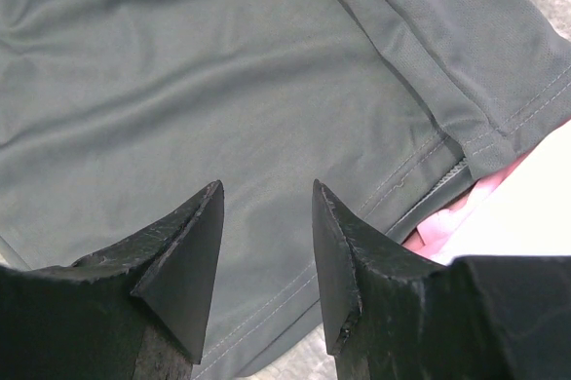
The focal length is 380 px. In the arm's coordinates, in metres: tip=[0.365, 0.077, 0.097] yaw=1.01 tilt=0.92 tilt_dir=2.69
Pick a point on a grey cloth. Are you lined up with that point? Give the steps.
Grey cloth: at (151, 57)
Where the gripper would land if lowered straight down: (291, 179)
Error right in the image ≈ -0.091 m
Error up in the image ≈ 0.077 m
Image right, in the arm's axes = (cos(yaw), sin(yaw)) = (cos(1.01), sin(1.01)) = (0.532, 0.847)
Image up, in the arm's axes = (-sin(yaw), cos(yaw)) = (-0.847, 0.532)
Move = error right · image right + error up · image up = -0.091 · (0.532, 0.847) + 0.077 · (-0.847, 0.532) = (-0.114, -0.036) m
New position = tip + move = (0.365, 0.077) + (-0.114, -0.036) = (0.251, 0.041) m
Distance to move = √((-0.114)² + (-0.036)²) = 0.120 m
Lined up (within 0.02 m)? 0.120 ≥ 0.02, so no
